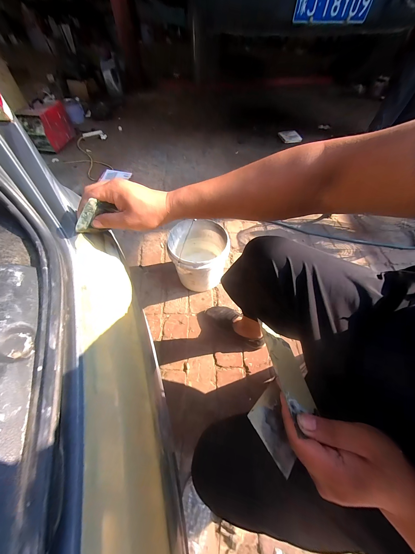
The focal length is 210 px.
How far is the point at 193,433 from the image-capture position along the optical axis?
0.746 metres

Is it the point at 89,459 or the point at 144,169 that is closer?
the point at 89,459

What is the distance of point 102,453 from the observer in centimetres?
21.0

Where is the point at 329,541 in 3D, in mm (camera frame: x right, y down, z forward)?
(183, 396, 313)

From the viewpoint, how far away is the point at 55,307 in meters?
0.258

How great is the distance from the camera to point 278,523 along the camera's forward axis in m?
0.326

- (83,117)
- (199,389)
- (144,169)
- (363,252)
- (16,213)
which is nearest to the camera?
(16,213)

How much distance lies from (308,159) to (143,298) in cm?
89.5

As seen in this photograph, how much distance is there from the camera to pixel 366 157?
0.250m

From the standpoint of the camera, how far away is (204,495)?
0.359m

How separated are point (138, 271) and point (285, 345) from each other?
2.996 feet

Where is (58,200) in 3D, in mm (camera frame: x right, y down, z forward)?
(-235, -120, 329)

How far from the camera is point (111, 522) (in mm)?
187

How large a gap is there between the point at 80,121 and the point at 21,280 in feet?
7.817

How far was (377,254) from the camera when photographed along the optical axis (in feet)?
3.811

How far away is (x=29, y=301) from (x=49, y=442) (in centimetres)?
16.6

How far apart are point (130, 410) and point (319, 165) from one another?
0.391 m

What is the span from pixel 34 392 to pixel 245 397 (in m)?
0.750

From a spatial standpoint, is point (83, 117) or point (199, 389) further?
point (83, 117)

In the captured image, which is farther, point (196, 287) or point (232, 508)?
point (196, 287)

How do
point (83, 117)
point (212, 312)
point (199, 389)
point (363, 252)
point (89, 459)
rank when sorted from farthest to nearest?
point (83, 117) → point (363, 252) → point (212, 312) → point (199, 389) → point (89, 459)

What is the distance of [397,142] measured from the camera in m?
0.227

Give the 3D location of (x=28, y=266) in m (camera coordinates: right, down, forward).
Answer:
(-0.251, -0.014, 0.292)
